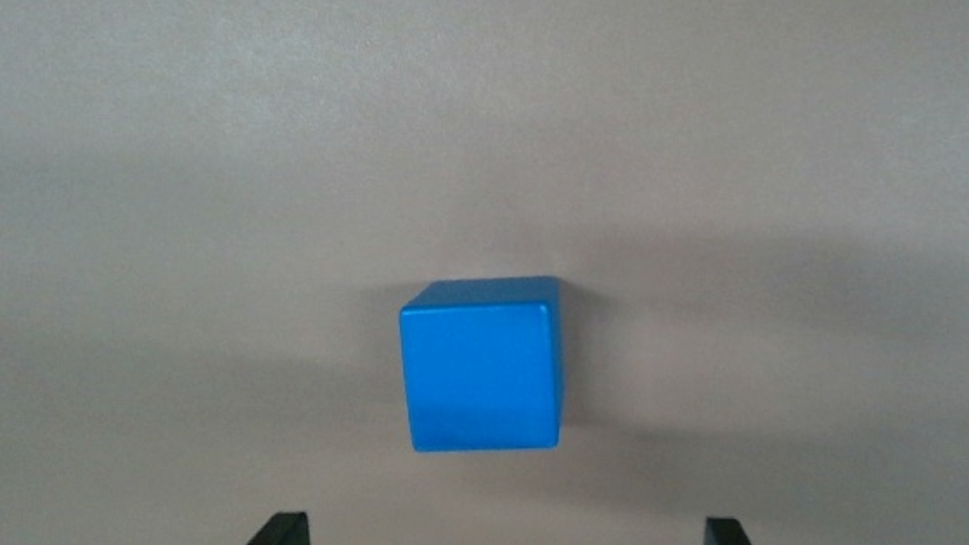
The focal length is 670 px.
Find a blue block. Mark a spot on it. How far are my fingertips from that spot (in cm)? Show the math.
Where the fingertips would meet: pixel (514, 533), depth ≈ 16.4 cm
Blue block: pixel (478, 338), depth ≈ 21.3 cm
Ahead = object depth − fingertip depth = 21.3 − 16.4 = 4.9 cm
Right of the fingertips ≈ -1.4 cm
Down from the fingertips ≈ -4.4 cm
Straight-line distance = √(ahead² + right² + down²) = √(4.9² + (-1.4)² + (-4.4)²) = 6.7 cm
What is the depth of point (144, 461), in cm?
27.6
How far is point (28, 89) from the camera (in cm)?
24.8
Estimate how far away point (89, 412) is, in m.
0.27
